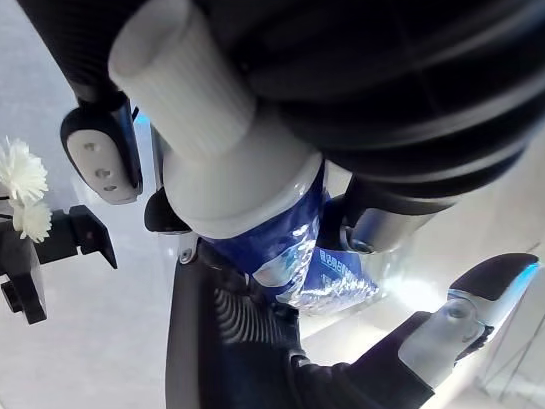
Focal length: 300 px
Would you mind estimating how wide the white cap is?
1.9 centimeters
